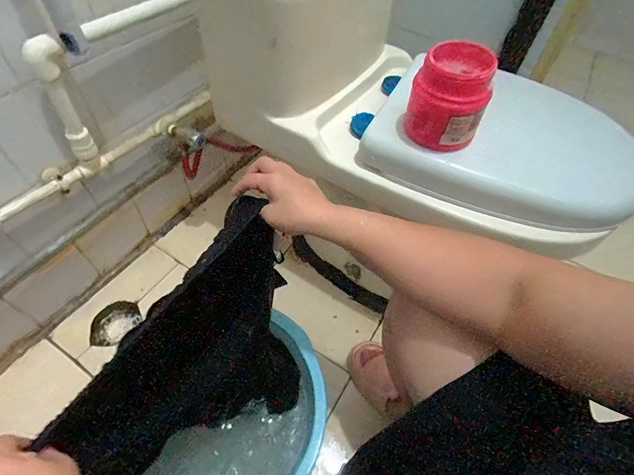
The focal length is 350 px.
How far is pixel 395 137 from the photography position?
1.690 ft

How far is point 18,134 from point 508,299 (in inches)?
28.65

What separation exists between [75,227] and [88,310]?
0.220m

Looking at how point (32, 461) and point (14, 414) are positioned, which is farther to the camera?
point (14, 414)

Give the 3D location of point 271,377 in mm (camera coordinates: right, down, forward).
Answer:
(-85, 258, 644)

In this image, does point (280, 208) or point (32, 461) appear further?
point (280, 208)

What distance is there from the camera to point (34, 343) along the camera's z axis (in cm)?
74.0

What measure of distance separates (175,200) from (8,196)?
0.403m

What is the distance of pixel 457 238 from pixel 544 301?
0.094m

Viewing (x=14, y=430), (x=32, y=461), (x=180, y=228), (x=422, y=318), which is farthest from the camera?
(x=180, y=228)

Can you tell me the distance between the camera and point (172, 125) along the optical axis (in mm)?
720

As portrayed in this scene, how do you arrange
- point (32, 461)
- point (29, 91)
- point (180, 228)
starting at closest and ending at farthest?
point (32, 461), point (29, 91), point (180, 228)

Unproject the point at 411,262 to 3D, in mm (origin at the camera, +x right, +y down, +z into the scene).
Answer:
(97, 25, 359)

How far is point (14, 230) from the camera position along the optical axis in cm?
61.7

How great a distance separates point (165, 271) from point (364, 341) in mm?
522

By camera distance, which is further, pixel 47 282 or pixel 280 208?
pixel 47 282

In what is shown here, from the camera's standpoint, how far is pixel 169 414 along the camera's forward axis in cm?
59.1

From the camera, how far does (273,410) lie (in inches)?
24.63

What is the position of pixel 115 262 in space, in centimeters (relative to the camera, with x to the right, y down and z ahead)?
(-49.2, 6.2, 85.3)

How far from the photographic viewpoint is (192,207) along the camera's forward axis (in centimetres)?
101.4

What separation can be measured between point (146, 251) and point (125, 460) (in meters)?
0.505

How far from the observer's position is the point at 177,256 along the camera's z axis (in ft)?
2.975

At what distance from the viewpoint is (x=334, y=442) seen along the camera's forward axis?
689 millimetres
